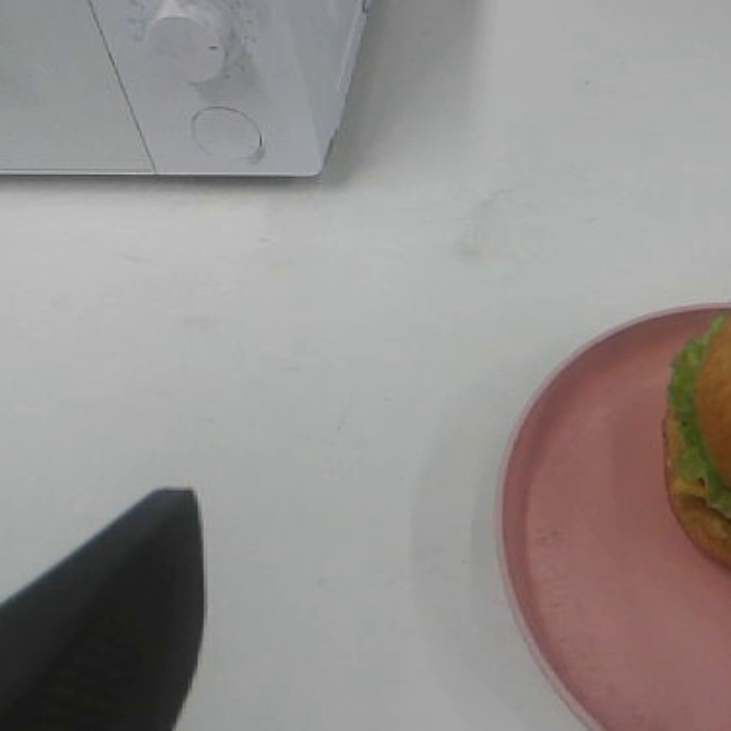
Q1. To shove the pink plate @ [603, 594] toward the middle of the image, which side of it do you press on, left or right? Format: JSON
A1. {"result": "right"}

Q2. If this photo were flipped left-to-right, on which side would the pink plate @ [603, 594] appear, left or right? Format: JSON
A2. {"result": "left"}

